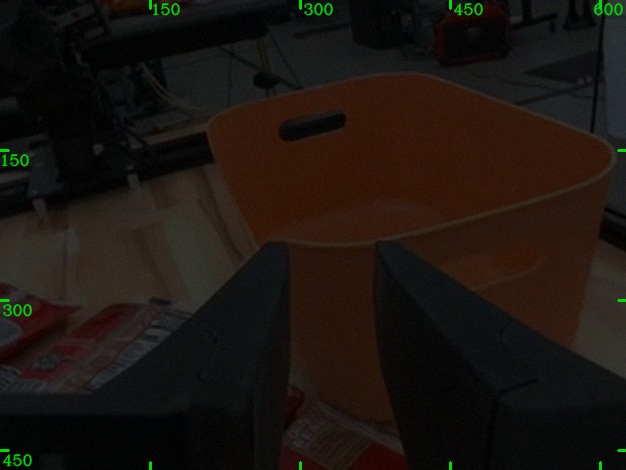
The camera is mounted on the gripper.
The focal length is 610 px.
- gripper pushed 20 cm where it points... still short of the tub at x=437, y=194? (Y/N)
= Y
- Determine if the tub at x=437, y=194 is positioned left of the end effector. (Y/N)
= N
